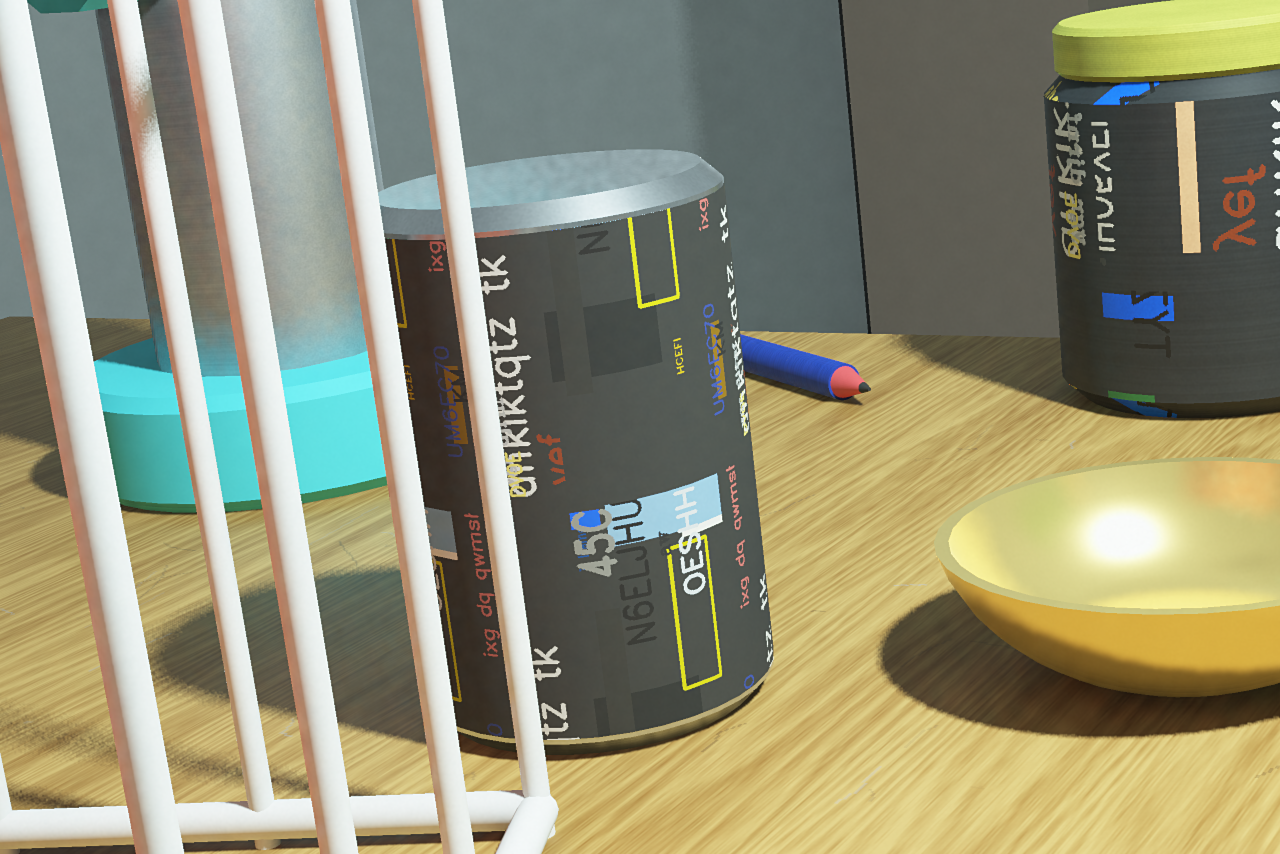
### As seen in the photo, which lies farther from the camera: the marker @ (802, 369) or the can @ (591, 444)? Reply in plain English.
The marker is farther.

### Does the spot at (383, 606) or the spot at (539, 479) sit farther from the camera? Reply in plain English.
That's the spot at (383, 606).

### Find the distance between the spot at (887, 345) and the camera. Measure in centimeters. Reply in plain English.
Close to 73.3 cm.

### Tell me the depth offset from the spot at (503, 850) to the spot at (1042, 211). Measure in centimeters. Reply in plain English.
165.8 cm.

### Could you work out the distance between the marker @ (802, 369) and the spot at (539, 479), in centimeters? Reply in plain English.
Around 28.3 cm.

### Camera distance of the spot at (1043, 216), in centimeters? Reply in plain English.
It's 202.4 cm away.

### How far from the camera would you say the spot at (678, 182) is, in centimeters? Reply in plain English.
I'd say 40.7 cm.

